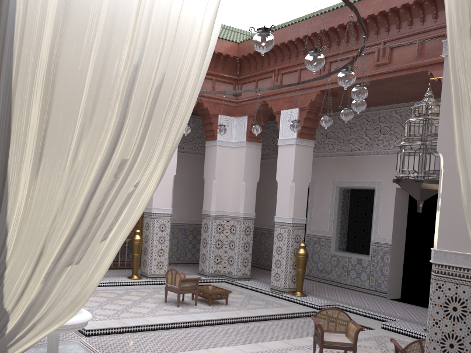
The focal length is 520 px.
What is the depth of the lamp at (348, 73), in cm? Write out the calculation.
Edges: (350, 11), (353, 84)
Real size ≈ 31.7 cm
Apparent size = √((353 − 350)² + (84 − 11)²) = 73 px
Distance from the camera = focal length × real size ÷ apparent size = 520 × 31.7 ÷ 73 = 225.8 cm
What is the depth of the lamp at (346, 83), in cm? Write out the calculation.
Edges: (348, 66), (345, 122)
Real size ≈ 33.7 cm
Apparent size = √((348 − 345)² + (122 − 66)²) = 56 px
Distance from the camera = focal length × real size ÷ apparent size = 520 × 33.7 ÷ 56 = 312.9 cm
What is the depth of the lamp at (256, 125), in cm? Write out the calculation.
Edges: (259, 91), (252, 132)
Real size ≈ 32.6 cm
Apparent size = √((259 − 252)² + (132 − 91)²) = 42 px
Distance from the camera = focal length × real size ÷ apparent size = 520 × 32.6 ÷ 42 = 403.6 cm
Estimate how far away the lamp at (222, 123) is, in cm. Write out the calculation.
Edges: (223, 95), (223, 135)
Real size ≈ 32.5 cm
Apparent size = 135 − 95 = 40 px
Distance from the camera = focal length × real size ÷ apparent size = 520 × 32.5 ÷ 40 = 422.5 cm
